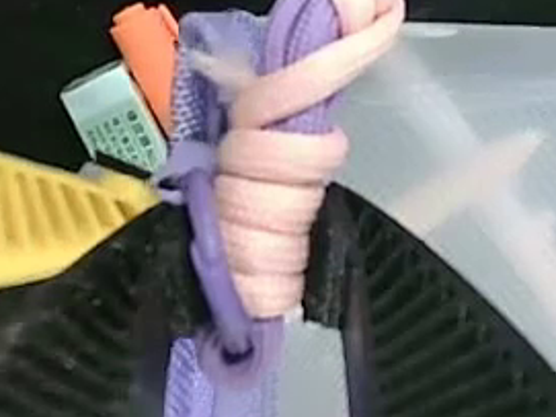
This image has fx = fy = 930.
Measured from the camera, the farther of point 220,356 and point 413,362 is point 220,356.
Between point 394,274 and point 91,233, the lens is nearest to point 394,274.
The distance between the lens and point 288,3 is 11.6 centimetres.
